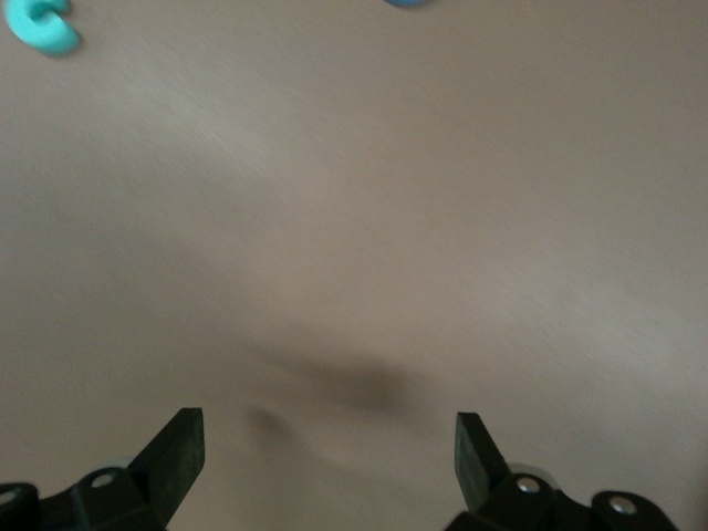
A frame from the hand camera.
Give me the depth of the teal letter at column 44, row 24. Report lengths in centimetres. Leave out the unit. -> 17.2
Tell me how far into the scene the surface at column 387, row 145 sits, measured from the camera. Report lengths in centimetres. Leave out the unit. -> 17.6
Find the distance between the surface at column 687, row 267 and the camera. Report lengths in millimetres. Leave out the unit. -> 175
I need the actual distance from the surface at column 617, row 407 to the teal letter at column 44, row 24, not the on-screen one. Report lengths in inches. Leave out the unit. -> 11.1
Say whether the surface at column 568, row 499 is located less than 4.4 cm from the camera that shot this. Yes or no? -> no
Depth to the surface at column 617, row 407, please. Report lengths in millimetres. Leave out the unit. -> 177
